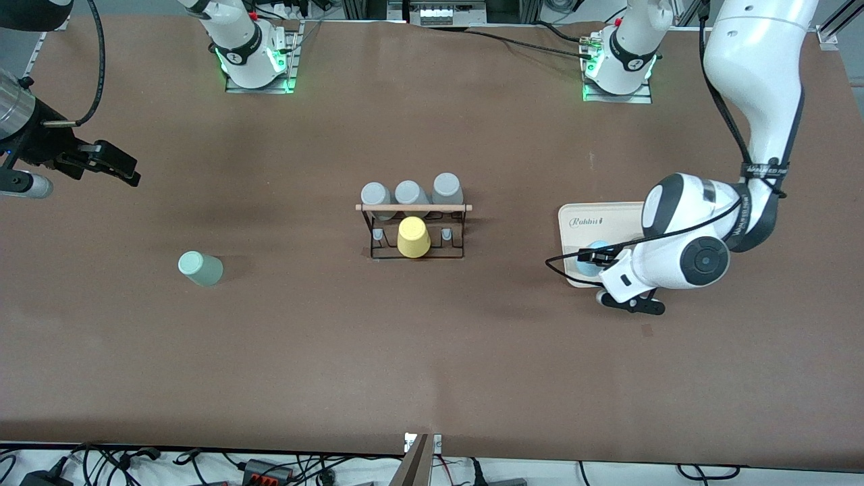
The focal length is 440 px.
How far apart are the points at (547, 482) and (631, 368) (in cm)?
31.7
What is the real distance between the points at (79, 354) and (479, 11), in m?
2.160
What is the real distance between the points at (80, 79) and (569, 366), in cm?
157.1
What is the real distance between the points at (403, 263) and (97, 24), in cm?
121.8
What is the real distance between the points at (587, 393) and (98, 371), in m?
1.126
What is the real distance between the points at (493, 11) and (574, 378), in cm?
204.8
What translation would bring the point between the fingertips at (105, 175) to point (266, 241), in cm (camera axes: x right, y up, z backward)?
8.6, -10.2, -43.9
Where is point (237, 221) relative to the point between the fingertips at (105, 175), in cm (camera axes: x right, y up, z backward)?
0.4, -4.9, -45.7
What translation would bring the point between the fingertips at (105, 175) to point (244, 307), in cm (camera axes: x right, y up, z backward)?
5.1, -26.0, -38.2
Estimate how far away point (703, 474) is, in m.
0.954
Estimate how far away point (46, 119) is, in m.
0.537
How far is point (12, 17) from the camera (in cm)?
43.1
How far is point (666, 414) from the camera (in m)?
0.987
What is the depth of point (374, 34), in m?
1.328
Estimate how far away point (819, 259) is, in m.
1.105
